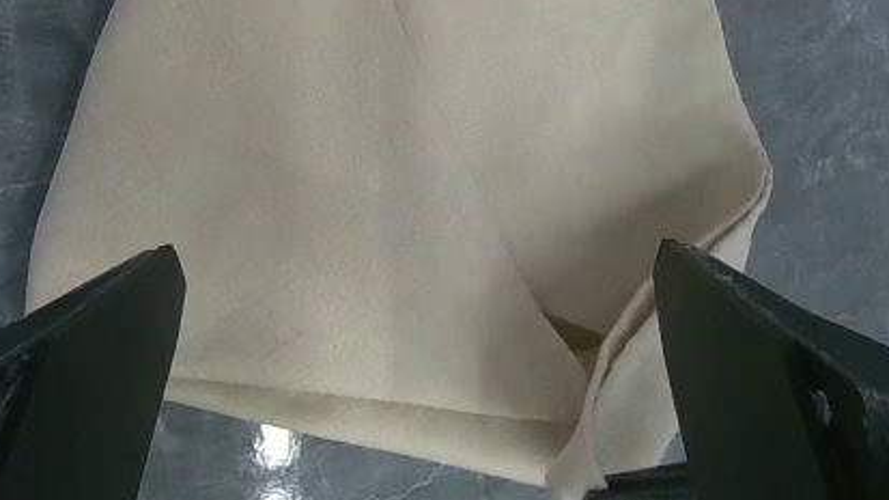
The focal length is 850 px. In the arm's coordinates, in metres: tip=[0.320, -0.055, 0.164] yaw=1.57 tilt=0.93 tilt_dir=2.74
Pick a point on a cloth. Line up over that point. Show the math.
Cloth: pixel (410, 89)
Going straight down, the gripper lands at: (212, 193)
Offset right in the picture ≈ 0.075 m
Offset up in the picture ≈ 0.035 m
Picture right, in the arm's axes = (cos(yaw), sin(yaw)) = (cos(1.57), sin(1.57)) = (0.001, 1.000)
Picture up, in the arm's axes = (-sin(yaw), cos(yaw)) = (-1.000, 0.001)
Move = offset right · picture right + offset up · picture up = 0.075 · (0.001, 1.000) + 0.035 · (-1.000, 0.001) = (-0.035, 0.075) m
New position = tip + move = (0.320, -0.055) + (-0.035, 0.075) = (0.285, 0.020) m
Distance to move = √((-0.035)² + 0.075²) = 0.083 m
Lined up before moving (within 0.02 m)? 0.083 ≥ 0.02, so no
